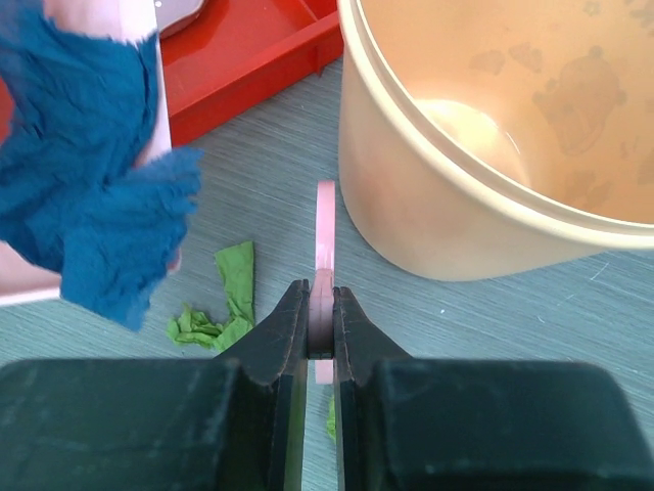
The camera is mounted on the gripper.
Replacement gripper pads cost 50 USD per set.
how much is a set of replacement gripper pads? 50 USD
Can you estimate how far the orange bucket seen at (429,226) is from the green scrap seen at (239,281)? 19.9 cm
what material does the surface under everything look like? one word Wood
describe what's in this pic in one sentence A dark two-fingered gripper is around a thin pink strip above a grey surface, with a peach bucket, a red container, a blue cloth in a pale pink container and green scraps around it.
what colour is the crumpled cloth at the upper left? Blue
